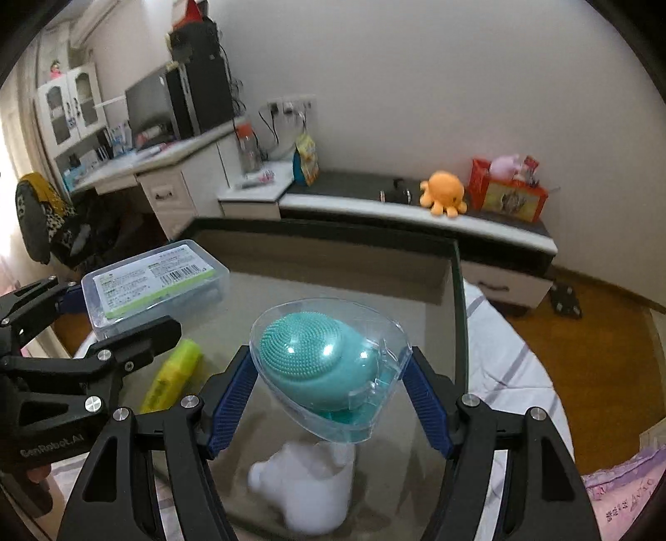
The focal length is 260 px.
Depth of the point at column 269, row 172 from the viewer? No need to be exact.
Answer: About 109 cm
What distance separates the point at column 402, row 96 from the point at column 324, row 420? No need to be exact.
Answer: About 117 cm
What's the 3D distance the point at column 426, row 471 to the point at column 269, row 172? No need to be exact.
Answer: About 120 cm
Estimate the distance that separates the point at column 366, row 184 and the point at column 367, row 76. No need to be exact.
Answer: About 50 cm
